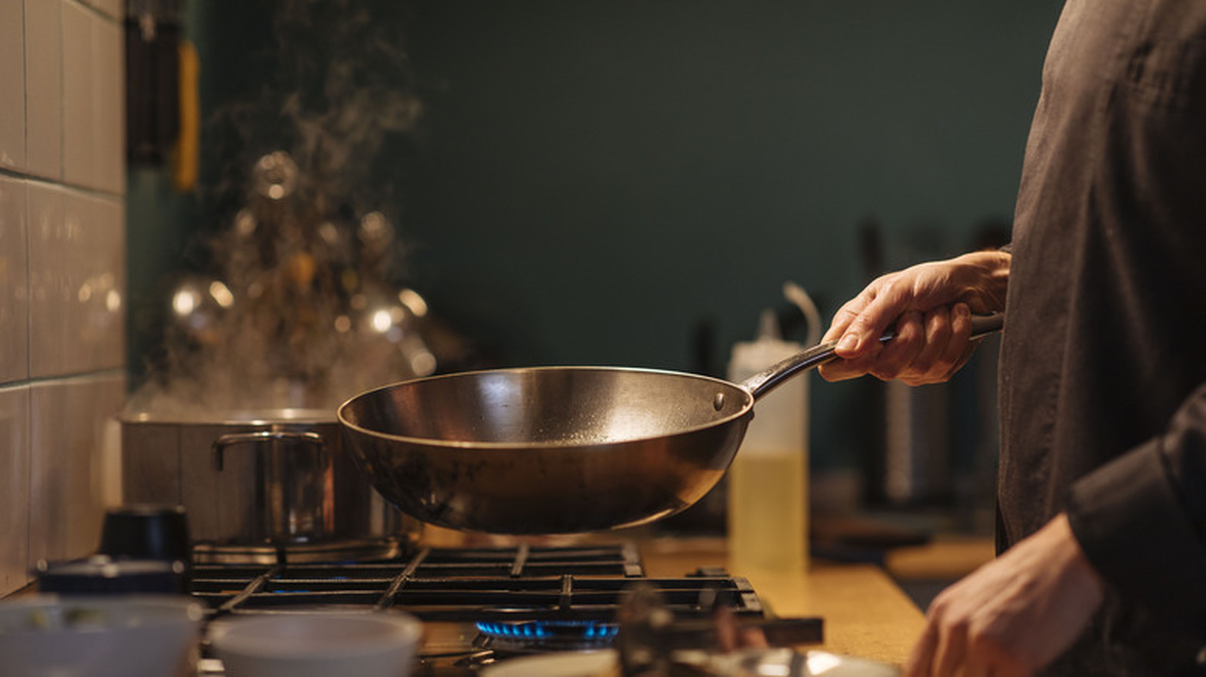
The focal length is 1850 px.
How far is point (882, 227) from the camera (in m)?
2.371
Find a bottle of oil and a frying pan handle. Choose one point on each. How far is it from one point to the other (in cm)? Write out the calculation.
Bottle of oil: pixel (769, 466), depth ≈ 176.8 cm
Frying pan handle: pixel (827, 356), depth ≈ 125.8 cm
Gap in the image plane ≈ 11.0 cm
Depth gap = 176.8 - 125.8 = 51.0 cm
Total distance = sqrt(gap in the image plane^2 + depth gap^2) = sqrt(11.0^2 + 51.0^2) = 52.2 cm
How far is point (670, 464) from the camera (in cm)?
111.1
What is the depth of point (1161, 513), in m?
1.004
